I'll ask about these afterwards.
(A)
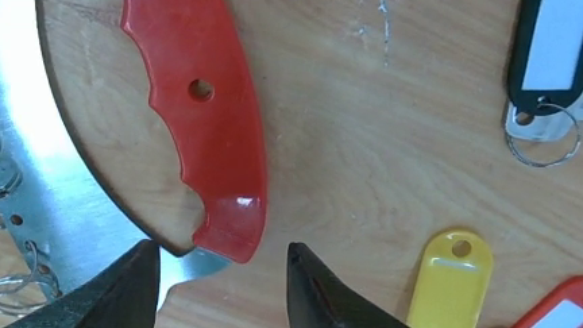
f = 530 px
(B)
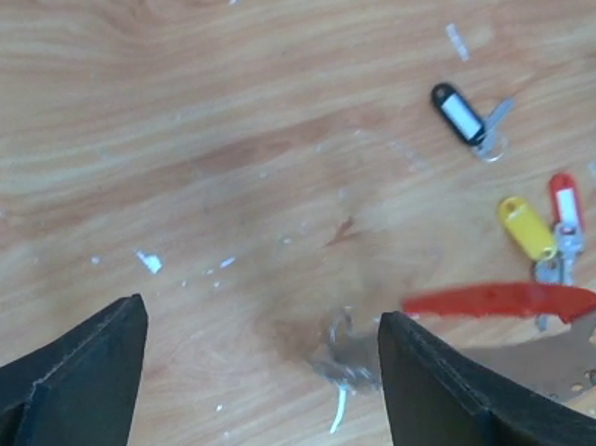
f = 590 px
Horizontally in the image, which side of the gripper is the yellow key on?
Right.

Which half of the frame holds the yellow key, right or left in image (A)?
Right.

